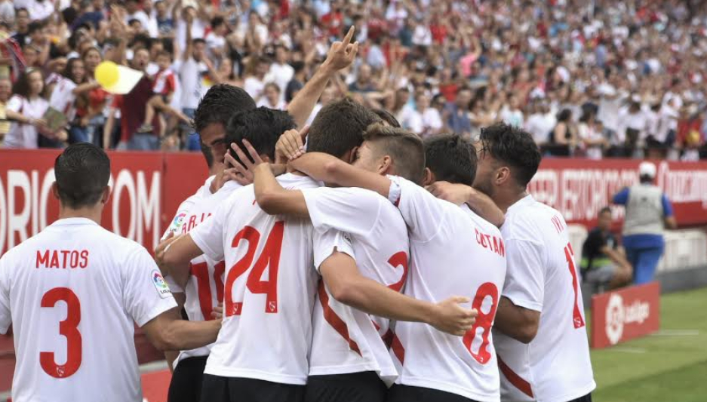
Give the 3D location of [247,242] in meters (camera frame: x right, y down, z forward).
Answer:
(-0.40, 0.15, 8.41)

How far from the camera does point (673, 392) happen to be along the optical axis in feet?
70.1

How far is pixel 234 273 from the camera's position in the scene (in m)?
8.41

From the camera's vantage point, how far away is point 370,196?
316 inches

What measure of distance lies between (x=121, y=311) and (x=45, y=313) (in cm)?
32

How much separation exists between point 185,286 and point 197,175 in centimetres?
1328

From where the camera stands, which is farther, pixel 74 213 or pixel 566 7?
pixel 566 7

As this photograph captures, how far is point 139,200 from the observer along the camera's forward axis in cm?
2144

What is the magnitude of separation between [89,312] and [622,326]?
19928mm

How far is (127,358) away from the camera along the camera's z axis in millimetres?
8782

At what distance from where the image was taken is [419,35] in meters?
50.4

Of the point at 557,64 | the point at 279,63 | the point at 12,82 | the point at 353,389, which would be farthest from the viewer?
the point at 557,64

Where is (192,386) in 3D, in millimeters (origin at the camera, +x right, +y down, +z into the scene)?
(-690, 793, 9634)

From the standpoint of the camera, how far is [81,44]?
26.1 meters

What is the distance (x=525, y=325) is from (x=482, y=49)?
146 feet

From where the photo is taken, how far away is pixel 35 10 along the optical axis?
30013mm

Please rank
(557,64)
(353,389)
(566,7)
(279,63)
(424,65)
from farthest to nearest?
(566,7) > (557,64) > (424,65) > (279,63) > (353,389)

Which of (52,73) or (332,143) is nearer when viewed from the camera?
(332,143)

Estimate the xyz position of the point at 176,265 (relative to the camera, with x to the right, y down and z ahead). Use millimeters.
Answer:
(-723, 262, 9196)

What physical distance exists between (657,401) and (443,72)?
23216 mm

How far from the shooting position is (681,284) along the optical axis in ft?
137

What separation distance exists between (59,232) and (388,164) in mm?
1303

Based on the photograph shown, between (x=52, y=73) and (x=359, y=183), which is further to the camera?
(x=52, y=73)
